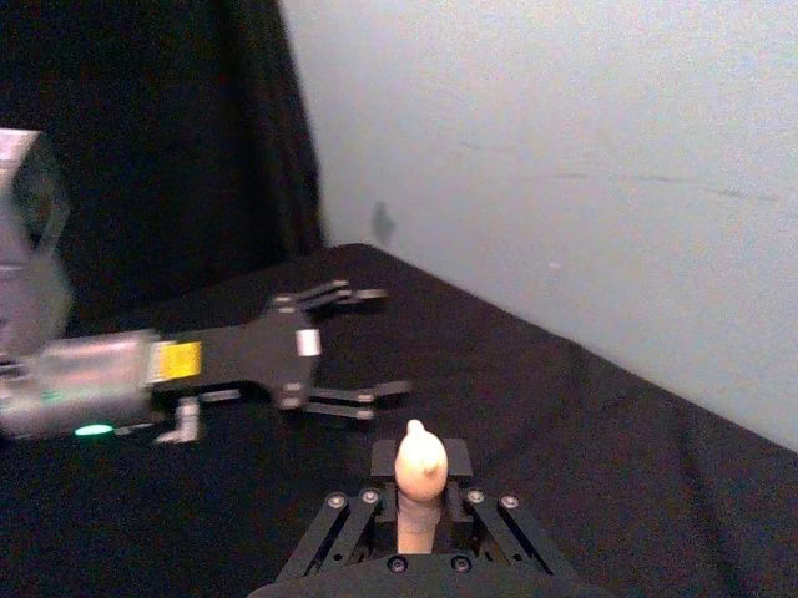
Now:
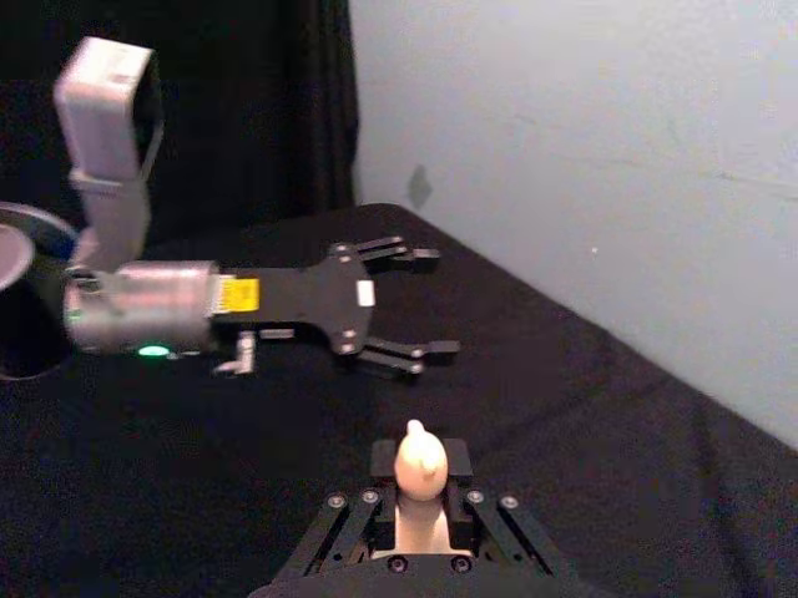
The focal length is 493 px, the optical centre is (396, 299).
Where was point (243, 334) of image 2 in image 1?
[183, 401]
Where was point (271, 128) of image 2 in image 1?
[232, 185]
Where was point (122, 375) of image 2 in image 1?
[87, 454]
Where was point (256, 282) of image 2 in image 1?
[196, 345]
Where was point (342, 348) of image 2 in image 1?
[286, 403]
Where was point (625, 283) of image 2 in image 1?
[588, 294]
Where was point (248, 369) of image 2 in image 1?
[190, 437]
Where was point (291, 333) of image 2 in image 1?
[235, 393]
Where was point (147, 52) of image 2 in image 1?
[30, 134]
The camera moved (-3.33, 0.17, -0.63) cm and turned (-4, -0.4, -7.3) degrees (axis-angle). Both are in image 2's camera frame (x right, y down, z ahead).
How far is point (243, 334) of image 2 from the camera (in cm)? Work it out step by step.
Same point in image 1: (183, 401)
Lens distortion: small
With the camera's turn undone = (183, 401) rotated by (4, 0.4, 7.3) degrees = (180, 338)
Shift in x = 180 − 243 = -63 px
Pixels from centre = 180 − 396 = -216 px
Depth = (focal length × move right − pixels from centre × move ahead) ÷ shift = (493 × (-3.33) − (-216) × (-0.63)) ÷ (-63) = (-1641.69 − 136.08) ÷ (-63) = -1777.77 ÷ (-63) = 28.2 cm
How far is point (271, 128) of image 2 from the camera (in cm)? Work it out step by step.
Same point in image 1: (232, 185)
Lens distortion: small
With the camera's turn undone = (232, 185) rotated by (4, 0.4, 7.3) degrees = (251, 128)
Shift in x = 251 − 271 = -20 px
Pixels from centre = 251 − 396 = -145 px
Depth = (focal length × move right − pixels from centre × move ahead) ÷ shift = (493 × (-3.33) − (-145) × (-0.63)) ÷ (-20) = (-1641.69 − 91.35) ÷ (-20) = -1733.04 ÷ (-20) = 86.7 cm
